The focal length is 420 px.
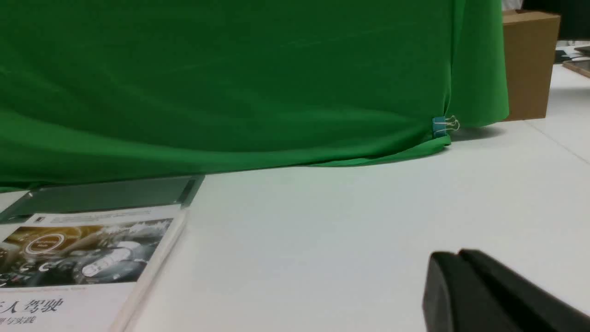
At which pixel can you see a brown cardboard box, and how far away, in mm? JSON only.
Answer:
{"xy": [528, 67], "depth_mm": 660}

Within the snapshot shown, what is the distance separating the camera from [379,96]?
0.60 meters

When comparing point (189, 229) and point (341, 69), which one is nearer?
point (189, 229)

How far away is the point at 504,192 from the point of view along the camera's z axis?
501 mm

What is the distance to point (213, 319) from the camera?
36.5 centimetres

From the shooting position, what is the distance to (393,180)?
56.4 cm

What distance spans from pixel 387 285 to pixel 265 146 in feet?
1.11

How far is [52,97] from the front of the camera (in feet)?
2.08

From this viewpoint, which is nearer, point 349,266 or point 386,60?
point 349,266

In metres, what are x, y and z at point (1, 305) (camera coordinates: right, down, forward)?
(-0.274, 0.119, 0.378)

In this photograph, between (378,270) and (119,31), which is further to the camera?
(119,31)

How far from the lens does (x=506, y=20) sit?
64.8 cm

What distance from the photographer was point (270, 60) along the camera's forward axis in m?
0.58

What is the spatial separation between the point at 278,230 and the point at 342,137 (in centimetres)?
20.8

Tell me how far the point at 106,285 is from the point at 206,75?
32.7cm

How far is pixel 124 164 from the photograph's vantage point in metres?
0.67

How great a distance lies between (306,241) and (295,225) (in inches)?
1.52

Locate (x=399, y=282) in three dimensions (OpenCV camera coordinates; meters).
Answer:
(0.086, 0.099, 0.378)
